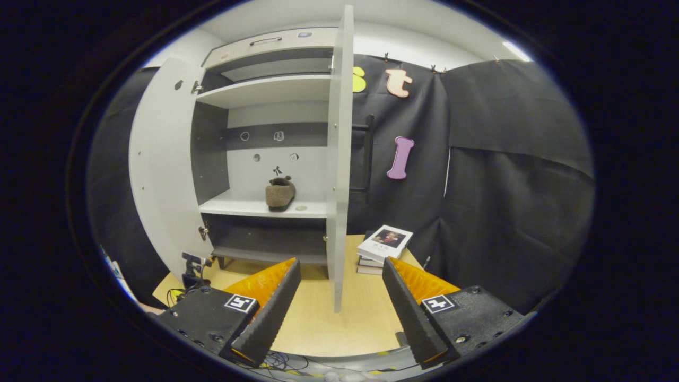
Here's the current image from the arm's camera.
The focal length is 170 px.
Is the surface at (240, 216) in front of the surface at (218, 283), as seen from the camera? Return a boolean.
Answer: false
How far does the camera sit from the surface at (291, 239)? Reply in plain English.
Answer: About 0.647 m from the camera.
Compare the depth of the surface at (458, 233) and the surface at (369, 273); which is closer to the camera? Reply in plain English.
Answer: The surface at (369, 273) is nearer the lens.
